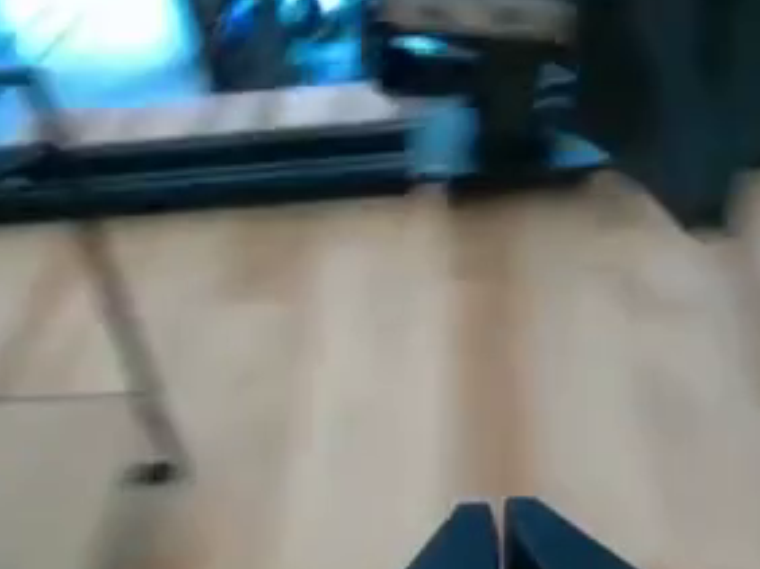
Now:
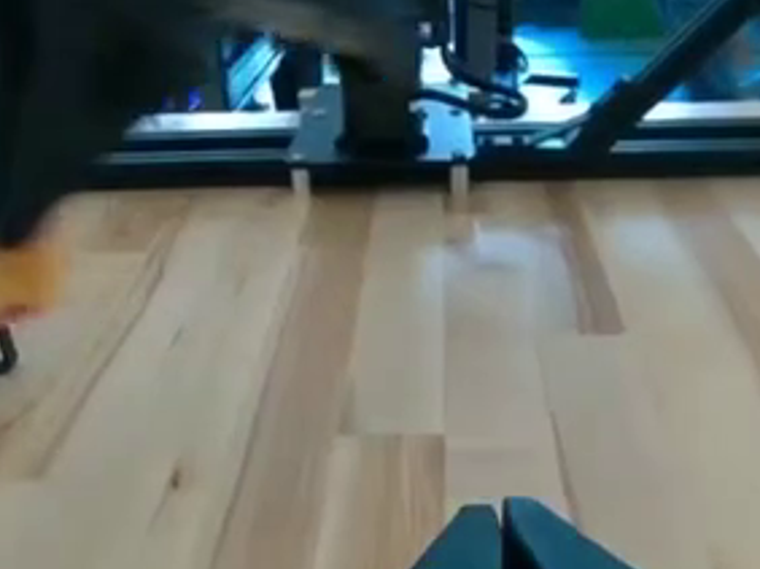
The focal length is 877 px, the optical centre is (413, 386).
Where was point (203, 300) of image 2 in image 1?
[362, 368]
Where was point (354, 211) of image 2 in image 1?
[496, 227]
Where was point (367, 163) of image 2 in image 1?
[502, 171]
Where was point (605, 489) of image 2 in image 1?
out of view
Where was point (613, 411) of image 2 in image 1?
out of view
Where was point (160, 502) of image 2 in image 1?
out of view
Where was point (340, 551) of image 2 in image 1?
out of view
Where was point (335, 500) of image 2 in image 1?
out of view
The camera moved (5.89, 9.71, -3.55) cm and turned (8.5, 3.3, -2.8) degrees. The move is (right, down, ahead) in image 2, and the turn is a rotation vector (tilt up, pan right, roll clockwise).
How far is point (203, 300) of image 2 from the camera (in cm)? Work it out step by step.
Same point in image 1: (362, 368)
Lens distortion: small
With the camera's turn undone = (362, 368) rotated by (-8.5, -3.3, 2.8) degrees = (308, 495)
Shift in y = 495 - 300 = 195 px
Pixels from centre = 495 - 386 = 109 px
Depth = (focal length * move down - pixels from centre * move ahead) / shift = (877 * 9.71 - 109 * (-3.55)) / 195 = (8515.67 - (-386.95)) / 195 = 8902.62 / 195 = 45.7 cm
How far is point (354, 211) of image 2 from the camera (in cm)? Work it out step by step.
Same point in image 1: (496, 227)
Lens distortion: small
With the camera's turn undone = (496, 227) rotated by (-8.5, -3.3, 2.8) degrees = (449, 362)
Shift in y = 362 - 211 = 151 px
Pixels from centre = 362 - 386 = -24 px
Depth = (focal length * move down - pixels from centre * move ahead) / shift = (877 * 9.71 - (-24) * (-3.55)) / 151 = (8515.67 - 85.2) / 151 = 8430.47 / 151 = 55.8 cm
